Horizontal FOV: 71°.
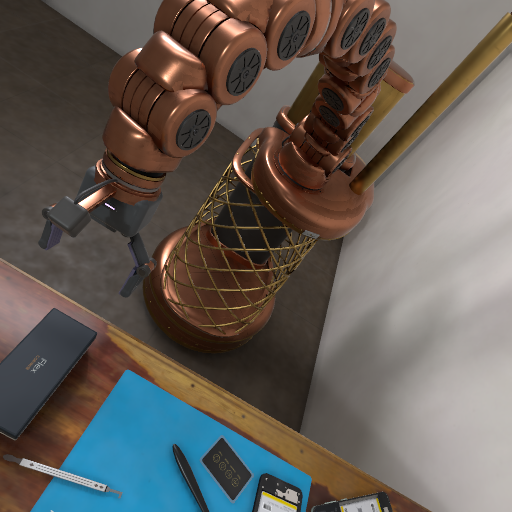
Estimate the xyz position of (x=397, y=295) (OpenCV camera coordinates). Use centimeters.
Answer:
(55.4, 15.5, 140.6)

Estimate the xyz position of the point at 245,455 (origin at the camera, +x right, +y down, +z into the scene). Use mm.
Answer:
(-16, 313, 563)

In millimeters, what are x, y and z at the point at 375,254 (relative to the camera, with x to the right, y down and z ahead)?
(602, -8, 1807)

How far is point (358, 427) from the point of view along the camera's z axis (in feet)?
3.802

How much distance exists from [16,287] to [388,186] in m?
2.095

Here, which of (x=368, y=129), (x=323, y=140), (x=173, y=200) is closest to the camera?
(x=323, y=140)

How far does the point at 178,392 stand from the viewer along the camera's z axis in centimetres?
57.1

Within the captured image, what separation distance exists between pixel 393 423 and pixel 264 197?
2.440ft

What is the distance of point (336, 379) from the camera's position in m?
1.449

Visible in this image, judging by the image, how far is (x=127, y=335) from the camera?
0.585 metres

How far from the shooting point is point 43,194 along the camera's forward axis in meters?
1.531

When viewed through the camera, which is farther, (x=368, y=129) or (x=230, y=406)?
(x=368, y=129)

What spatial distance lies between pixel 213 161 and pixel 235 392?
4.543ft

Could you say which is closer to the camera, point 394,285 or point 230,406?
point 230,406

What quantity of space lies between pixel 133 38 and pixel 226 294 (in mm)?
1891

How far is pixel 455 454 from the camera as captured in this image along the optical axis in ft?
2.656

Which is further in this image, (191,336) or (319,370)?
(319,370)

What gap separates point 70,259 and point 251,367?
2.818 ft

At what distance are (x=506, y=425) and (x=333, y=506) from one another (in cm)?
43.4

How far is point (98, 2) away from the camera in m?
2.221

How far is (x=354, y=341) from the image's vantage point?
4.906ft

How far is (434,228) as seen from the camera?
4.751 feet

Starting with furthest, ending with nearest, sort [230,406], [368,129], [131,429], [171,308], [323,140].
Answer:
[171,308] > [368,129] > [323,140] > [230,406] > [131,429]
